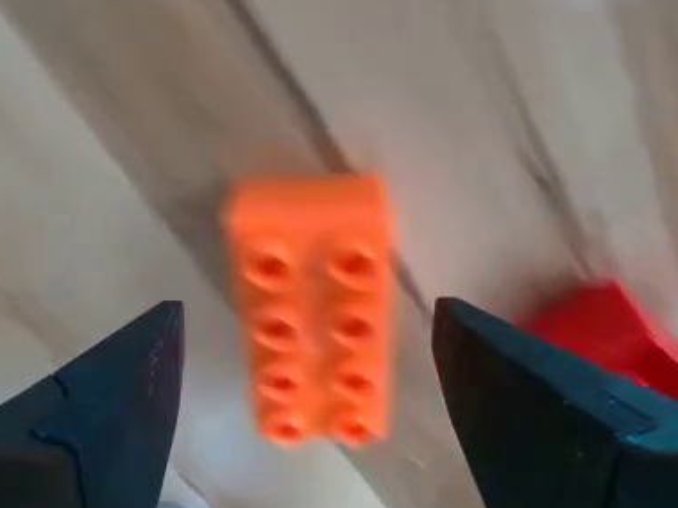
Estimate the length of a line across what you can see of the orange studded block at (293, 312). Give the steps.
Actual size ≈ 3.0 cm
Opposite edges: (240, 315), (390, 309)
Size in the image = √((390 − 240)² + (315 − 309)²) = 150 px
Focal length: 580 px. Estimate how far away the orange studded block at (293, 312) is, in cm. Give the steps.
Distance from the camera = focal length × actual size ÷ size in the image = 580 × 3.0 ÷ 150 = 11.6 cm
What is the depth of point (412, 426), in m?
0.169
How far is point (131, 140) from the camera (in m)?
0.125
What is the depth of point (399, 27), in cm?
11.0
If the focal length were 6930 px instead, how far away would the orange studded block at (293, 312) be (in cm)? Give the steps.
Distance from the camera = focal length × actual size ÷ size in the image = 6930 × 3.0 ÷ 150 = 138.6 cm
